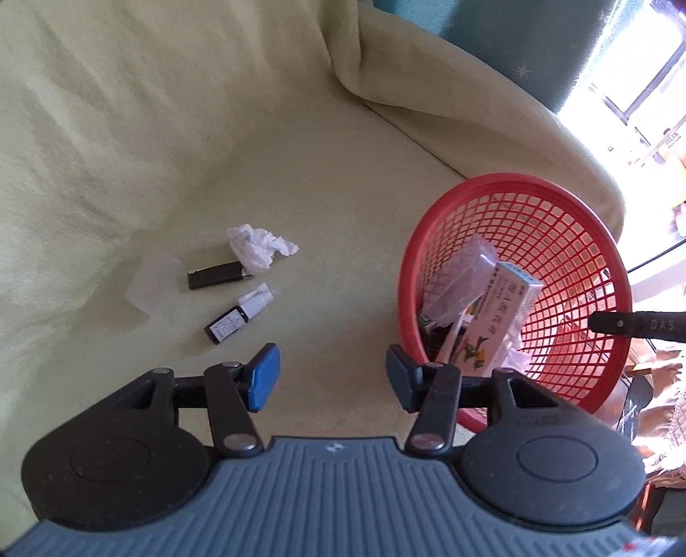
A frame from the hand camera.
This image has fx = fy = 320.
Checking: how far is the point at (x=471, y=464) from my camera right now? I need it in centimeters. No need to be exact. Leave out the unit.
5

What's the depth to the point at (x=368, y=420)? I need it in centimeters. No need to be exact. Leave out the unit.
32

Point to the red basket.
(x=515, y=274)

